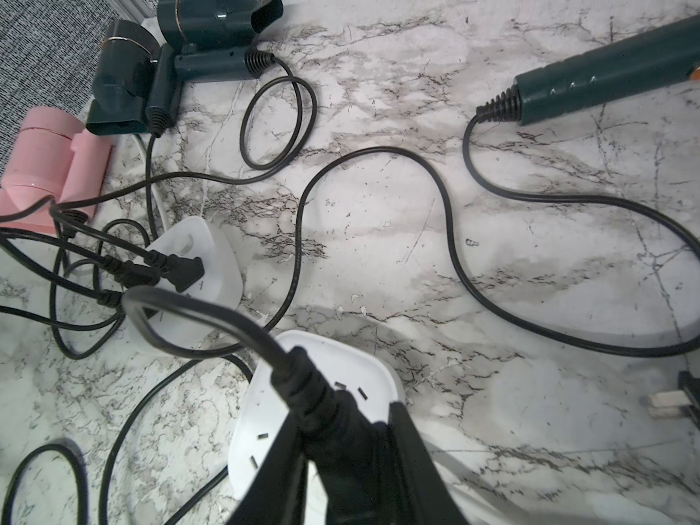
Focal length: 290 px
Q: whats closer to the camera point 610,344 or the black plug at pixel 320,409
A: the black plug at pixel 320,409
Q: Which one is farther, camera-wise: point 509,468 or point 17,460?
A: point 17,460
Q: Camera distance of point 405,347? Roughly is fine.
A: 202mm
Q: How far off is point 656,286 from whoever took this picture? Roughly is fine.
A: 168mm
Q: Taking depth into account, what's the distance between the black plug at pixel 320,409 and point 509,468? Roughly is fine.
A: 149mm
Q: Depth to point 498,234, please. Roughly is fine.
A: 206mm
